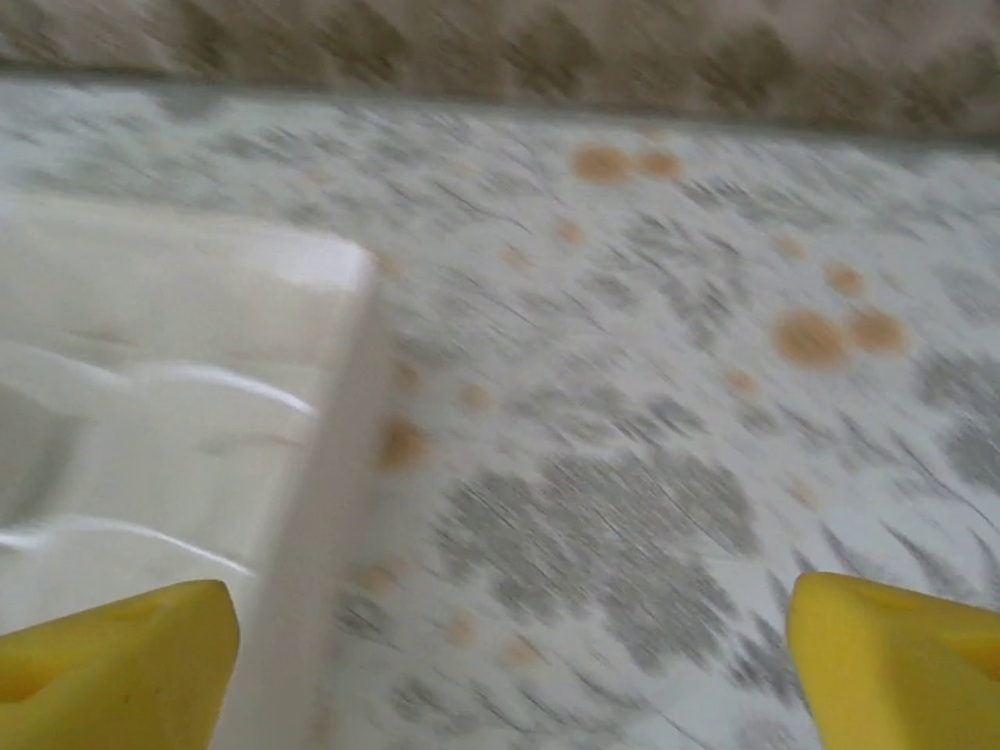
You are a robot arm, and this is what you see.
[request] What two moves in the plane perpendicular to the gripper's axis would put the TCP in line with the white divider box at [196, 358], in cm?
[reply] 17.3 centimetres left / 6.5 centimetres down
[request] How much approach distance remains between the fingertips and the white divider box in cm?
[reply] 24.6 centimetres
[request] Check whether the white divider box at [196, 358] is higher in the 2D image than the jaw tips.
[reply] yes
